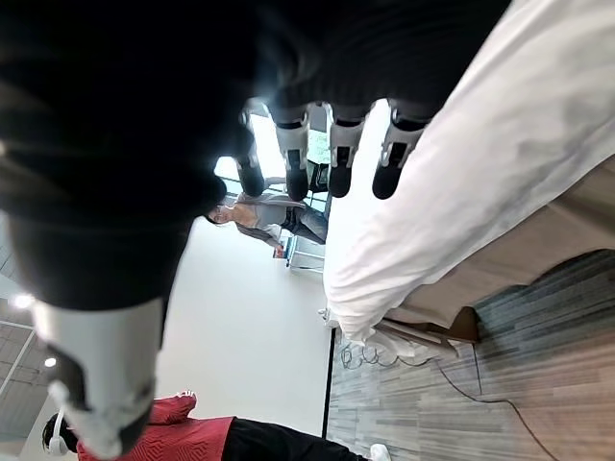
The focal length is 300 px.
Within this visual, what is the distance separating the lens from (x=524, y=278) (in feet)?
2.005

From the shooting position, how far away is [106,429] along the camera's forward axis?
0.098m

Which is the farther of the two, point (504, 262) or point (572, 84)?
point (504, 262)

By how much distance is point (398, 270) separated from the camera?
58.7cm

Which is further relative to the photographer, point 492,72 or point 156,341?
point 492,72

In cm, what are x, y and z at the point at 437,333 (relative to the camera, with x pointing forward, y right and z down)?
(99.5, 47.6, 29.0)

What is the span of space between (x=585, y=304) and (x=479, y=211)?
1.982ft

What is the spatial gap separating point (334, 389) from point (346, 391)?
0.273m

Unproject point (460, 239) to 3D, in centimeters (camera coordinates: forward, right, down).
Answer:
(47.1, 26.1, -0.9)

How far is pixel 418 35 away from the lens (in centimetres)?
6.5

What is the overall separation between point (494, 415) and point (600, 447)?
12.00 inches

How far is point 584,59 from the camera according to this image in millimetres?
254

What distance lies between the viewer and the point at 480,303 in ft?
3.604

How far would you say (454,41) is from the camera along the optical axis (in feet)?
0.220

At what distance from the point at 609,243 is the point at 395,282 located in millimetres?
338

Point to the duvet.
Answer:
(479, 173)

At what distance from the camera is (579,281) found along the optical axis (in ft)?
2.538
